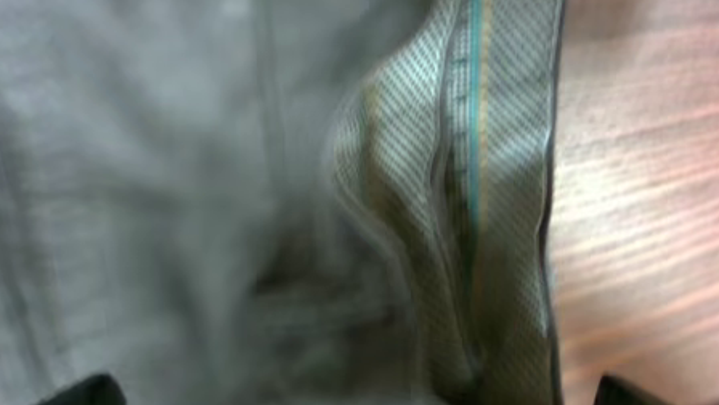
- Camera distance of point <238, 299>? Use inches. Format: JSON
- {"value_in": 7.2}
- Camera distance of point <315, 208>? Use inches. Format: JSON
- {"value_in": 7.0}
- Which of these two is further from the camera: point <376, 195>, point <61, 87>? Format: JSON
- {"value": "point <376, 195>"}
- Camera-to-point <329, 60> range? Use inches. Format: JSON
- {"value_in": 6.3}
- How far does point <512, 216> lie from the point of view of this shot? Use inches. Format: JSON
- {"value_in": 7.8}
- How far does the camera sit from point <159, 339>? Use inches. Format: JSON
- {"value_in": 7.0}
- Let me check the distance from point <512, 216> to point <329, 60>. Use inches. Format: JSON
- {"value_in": 3.6}
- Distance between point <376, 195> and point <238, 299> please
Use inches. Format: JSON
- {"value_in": 2.4}
